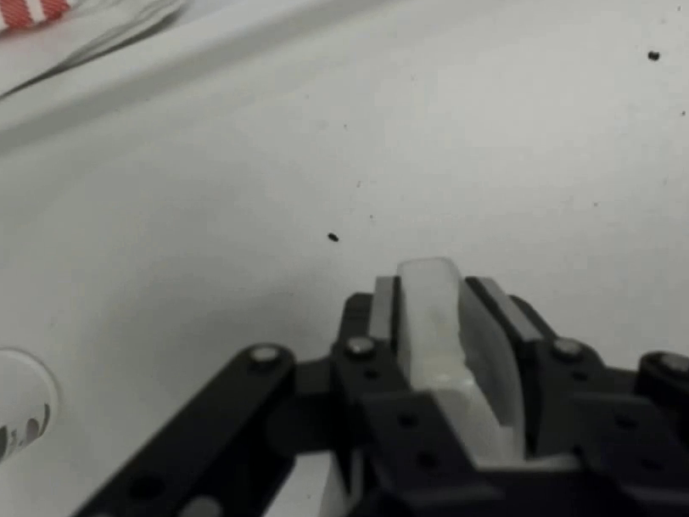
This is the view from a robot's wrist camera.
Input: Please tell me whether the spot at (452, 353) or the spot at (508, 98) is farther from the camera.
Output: The spot at (508, 98).
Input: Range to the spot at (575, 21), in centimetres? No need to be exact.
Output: It's 26 centimeters away.
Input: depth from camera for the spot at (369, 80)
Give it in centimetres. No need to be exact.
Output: About 27 centimeters.
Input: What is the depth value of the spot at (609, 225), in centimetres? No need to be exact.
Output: About 27 centimeters from the camera.
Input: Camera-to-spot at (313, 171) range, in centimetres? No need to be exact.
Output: 27 centimeters.
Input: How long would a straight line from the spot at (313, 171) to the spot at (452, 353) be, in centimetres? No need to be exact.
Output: Best guess: 14 centimeters.
